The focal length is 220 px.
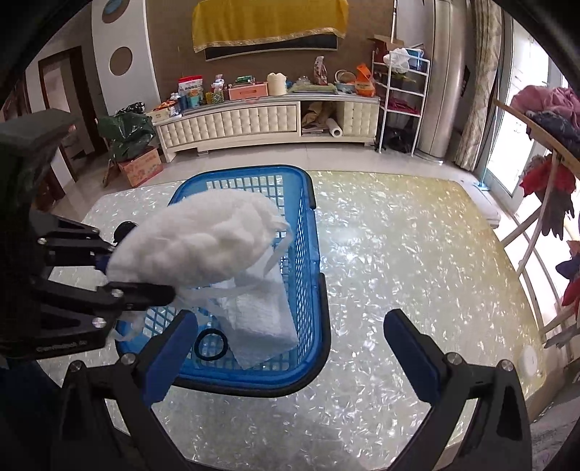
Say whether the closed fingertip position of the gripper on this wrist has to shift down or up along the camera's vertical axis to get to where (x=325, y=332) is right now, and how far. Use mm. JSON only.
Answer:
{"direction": "down", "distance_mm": 21}

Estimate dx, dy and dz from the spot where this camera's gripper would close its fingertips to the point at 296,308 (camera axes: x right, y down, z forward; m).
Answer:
(0.005, 0.043, 0.149)

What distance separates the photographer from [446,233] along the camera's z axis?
0.370 meters

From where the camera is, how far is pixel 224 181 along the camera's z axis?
0.294 metres

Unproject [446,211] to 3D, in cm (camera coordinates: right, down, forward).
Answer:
(35.0, -8.0, 41.2)

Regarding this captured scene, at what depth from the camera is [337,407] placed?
20.3 centimetres

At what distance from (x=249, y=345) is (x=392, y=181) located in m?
0.477

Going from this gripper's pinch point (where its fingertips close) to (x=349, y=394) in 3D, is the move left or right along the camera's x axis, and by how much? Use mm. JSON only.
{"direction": "right", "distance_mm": 66}

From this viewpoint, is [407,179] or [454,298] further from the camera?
[407,179]

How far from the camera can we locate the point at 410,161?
143.9cm

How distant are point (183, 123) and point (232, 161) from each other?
1.707 feet

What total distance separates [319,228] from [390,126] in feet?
5.428

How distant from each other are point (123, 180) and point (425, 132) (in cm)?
258.6

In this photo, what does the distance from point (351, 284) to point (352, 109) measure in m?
1.494

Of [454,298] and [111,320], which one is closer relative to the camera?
[111,320]

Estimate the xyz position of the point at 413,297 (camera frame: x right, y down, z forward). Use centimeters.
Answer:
(18.1, 7.6, 28.9)

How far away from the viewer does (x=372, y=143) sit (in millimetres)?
1527

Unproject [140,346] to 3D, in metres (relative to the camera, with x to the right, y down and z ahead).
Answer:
(-0.137, 0.091, 0.152)

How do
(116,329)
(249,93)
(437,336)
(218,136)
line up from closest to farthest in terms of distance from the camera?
1. (116,329)
2. (437,336)
3. (249,93)
4. (218,136)

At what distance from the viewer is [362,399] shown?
20.6cm

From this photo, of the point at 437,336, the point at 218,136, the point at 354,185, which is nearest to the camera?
the point at 437,336

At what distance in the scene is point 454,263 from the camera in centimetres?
32.2

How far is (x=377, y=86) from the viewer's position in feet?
3.958

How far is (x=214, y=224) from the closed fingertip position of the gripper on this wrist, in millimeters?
77

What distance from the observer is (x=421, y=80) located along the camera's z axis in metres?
1.028

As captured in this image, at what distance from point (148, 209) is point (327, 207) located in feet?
1.414

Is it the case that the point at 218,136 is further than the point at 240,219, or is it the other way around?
the point at 218,136
